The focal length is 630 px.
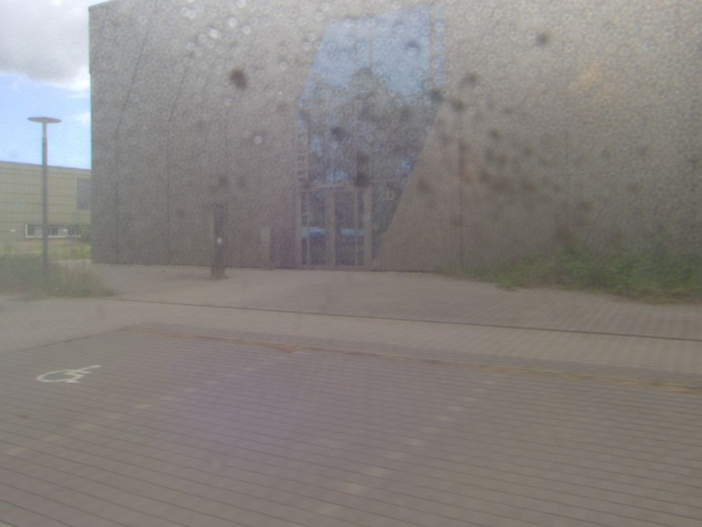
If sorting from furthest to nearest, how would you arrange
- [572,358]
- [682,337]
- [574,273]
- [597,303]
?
1. [574,273]
2. [597,303]
3. [682,337]
4. [572,358]

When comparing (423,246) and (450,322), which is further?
(423,246)

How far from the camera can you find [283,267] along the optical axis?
20.4 meters

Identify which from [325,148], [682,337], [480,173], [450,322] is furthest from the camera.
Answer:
[325,148]

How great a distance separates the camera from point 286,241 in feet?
66.7

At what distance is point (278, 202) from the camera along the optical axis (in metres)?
20.4

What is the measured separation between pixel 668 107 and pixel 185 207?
15321 mm

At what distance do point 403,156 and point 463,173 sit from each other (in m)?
31.9

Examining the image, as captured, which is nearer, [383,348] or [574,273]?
[383,348]

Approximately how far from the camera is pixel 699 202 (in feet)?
49.0

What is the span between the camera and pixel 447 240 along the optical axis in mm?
17802

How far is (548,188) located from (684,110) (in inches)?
132

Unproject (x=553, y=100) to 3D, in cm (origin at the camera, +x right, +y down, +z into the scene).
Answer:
(511, -397, 1629)

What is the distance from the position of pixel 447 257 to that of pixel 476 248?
0.84 metres

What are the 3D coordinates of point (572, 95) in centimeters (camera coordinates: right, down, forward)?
(551, -406, 1610)

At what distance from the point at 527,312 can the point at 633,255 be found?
5.69 metres

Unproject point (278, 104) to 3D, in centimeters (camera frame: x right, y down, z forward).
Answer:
(-236, -498, 2033)

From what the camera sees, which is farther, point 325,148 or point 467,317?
point 325,148

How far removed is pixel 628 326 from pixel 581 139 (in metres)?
7.80

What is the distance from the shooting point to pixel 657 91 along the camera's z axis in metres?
15.2

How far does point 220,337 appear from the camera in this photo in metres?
8.96

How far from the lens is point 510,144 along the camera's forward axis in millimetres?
16878

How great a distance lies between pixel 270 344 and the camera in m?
8.53
